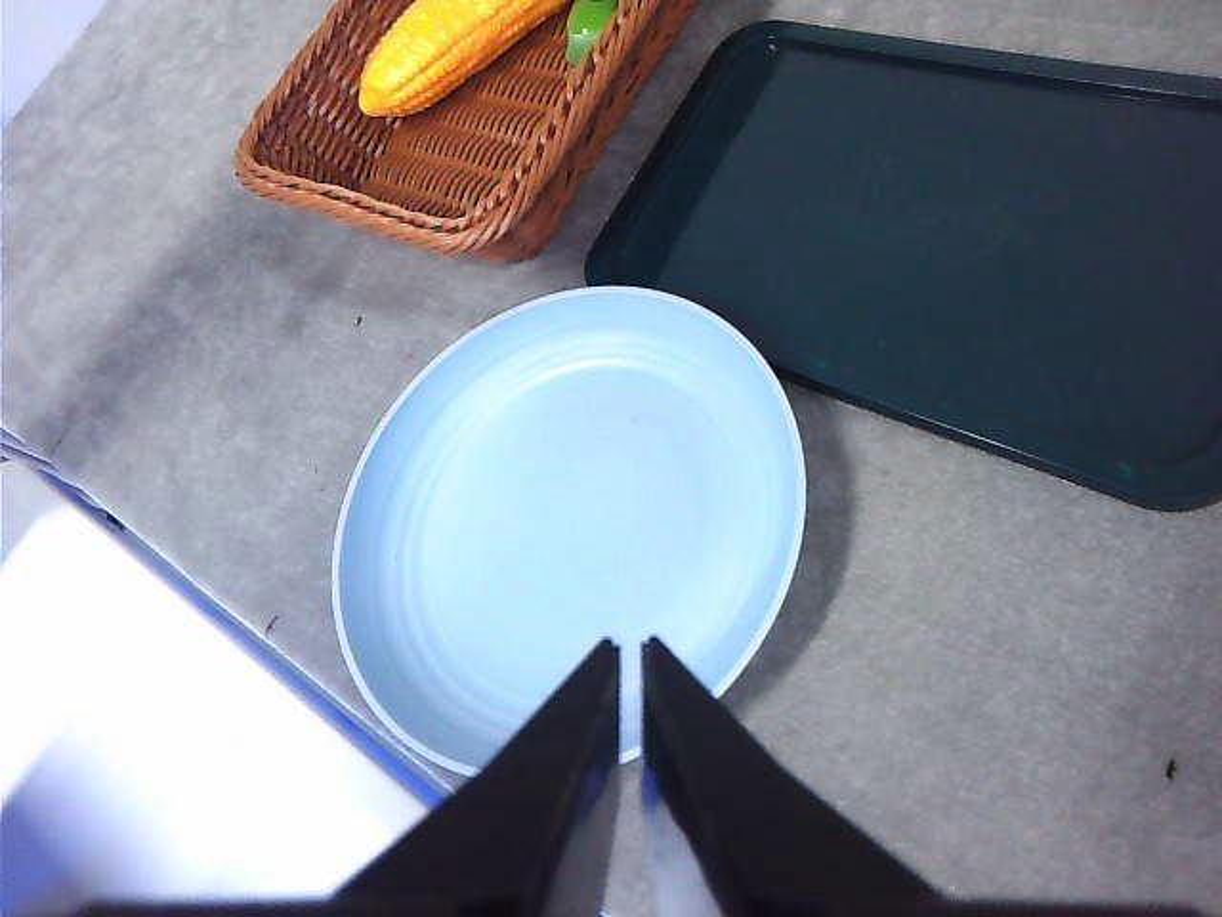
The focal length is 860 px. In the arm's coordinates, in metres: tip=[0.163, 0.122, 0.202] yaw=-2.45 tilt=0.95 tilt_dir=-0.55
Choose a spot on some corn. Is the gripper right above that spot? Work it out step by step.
Corn: at (459, 42)
Where the gripper would land: (867, 810)
Offset right in the image ≈ -0.149 m
Offset up in the image ≈ 0.370 m
Image right, in the arm's axes = (cos(yaw), sin(yaw)) = (cos(-2.45), sin(-2.45)) = (-0.770, -0.638)
Image up, in the arm's axes = (-sin(yaw), cos(yaw)) = (0.638, -0.770)
Move = offset right · image right + offset up · image up = -0.149 · (-0.770, -0.638) + 0.370 · (0.638, -0.770) = (0.351, -0.190) m
New position = tip + move = (0.163, 0.122) + (0.351, -0.190) = (0.514, -0.068) m
Length of the move = √(0.351² + (-0.190)²) = 0.399 m
Lined up (within 0.02 m)? 0.399 ≥ 0.02, so no
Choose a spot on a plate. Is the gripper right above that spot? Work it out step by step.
Plate: at (573, 505)
Where the gripper would land: (867, 810)
Offset right in the image ≈ -0.101 m
Offset up in the image ≈ 0.119 m
Image right, in the arm's axes = (cos(yaw), sin(yaw)) = (cos(-2.45), sin(-2.45)) = (-0.770, -0.638)
Image up, in the arm's axes = (-sin(yaw), cos(yaw)) = (0.638, -0.770)
Move = offset right · image right + offset up · image up = -0.101 · (-0.770, -0.638) + 0.119 · (0.638, -0.770) = (0.154, -0.027) m
New position = tip + move = (0.163, 0.122) + (0.154, -0.027) = (0.317, 0.095) m
Length of the move = √(0.154² + (-0.027)²) = 0.156 m
Lined up (within 0.02 m)? 0.156 ≥ 0.02, so no
